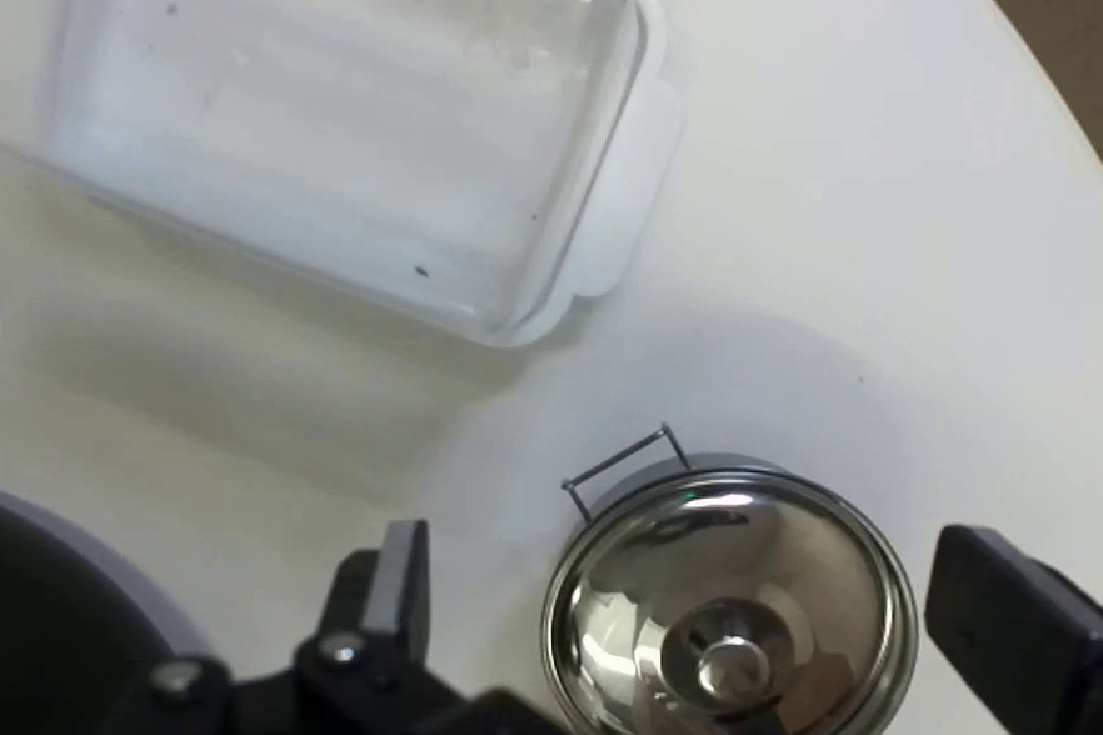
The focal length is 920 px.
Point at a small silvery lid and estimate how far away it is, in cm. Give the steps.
Location: (728, 620)
Edges: (548, 596), (910, 591)
Size in pixels = sqrt((910 - 548)^2 + (596 - 591)^2) = 362 px
True size ≈ 9.7 cm
Distance = focal length * true size / size in pixels = 920 * 9.7 / 362 = 24.7 cm
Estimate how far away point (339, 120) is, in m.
0.261
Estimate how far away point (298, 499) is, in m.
0.293
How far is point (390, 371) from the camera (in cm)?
27.9
